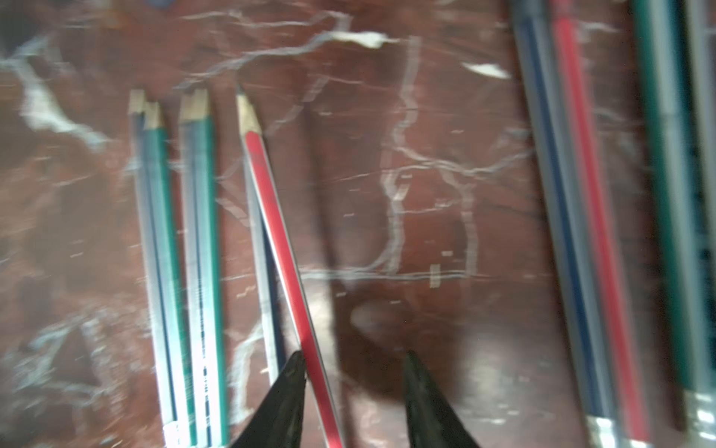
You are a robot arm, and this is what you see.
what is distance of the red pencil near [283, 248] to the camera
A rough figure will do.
0.11 m.
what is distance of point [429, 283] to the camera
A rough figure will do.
0.11 m.
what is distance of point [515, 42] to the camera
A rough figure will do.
0.10 m.
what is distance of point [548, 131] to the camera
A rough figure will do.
0.09 m.
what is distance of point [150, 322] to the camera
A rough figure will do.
0.14 m.
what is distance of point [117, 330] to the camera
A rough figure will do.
0.14 m.
